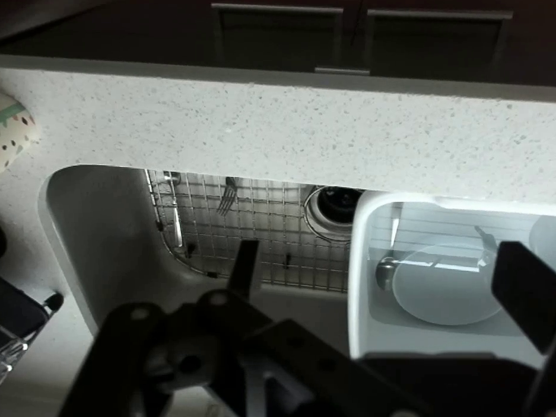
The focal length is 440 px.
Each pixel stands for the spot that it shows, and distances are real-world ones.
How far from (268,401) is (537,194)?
0.372m

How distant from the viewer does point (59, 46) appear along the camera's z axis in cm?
53.3

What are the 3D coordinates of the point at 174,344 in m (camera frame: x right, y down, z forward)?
(-0.026, 0.034, 0.111)

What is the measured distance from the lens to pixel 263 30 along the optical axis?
22.71 inches

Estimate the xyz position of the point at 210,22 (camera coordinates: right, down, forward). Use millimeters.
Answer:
(-97, -269, 635)

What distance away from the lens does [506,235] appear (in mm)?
618

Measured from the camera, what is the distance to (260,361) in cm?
8.9

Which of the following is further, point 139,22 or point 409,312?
point 409,312

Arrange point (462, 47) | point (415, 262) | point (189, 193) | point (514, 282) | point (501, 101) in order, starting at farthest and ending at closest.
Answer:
1. point (189, 193)
2. point (415, 262)
3. point (462, 47)
4. point (501, 101)
5. point (514, 282)

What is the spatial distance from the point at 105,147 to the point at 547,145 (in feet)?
1.340

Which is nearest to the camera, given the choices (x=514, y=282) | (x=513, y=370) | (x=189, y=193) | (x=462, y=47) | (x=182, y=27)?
(x=513, y=370)

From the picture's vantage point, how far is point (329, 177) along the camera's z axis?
415mm

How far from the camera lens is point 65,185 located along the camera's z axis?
55.3cm

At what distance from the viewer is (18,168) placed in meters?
0.488

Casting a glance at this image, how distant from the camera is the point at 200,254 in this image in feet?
2.748

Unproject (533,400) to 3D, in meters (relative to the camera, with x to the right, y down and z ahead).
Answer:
(0.043, 0.033, 0.072)

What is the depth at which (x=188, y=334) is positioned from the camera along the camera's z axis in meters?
0.112

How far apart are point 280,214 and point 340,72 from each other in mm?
390

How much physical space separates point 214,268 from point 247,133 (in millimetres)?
494

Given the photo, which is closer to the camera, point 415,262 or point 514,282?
point 514,282

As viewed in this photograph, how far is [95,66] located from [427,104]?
301 mm

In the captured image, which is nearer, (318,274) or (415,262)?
(415,262)

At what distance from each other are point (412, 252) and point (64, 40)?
561 millimetres
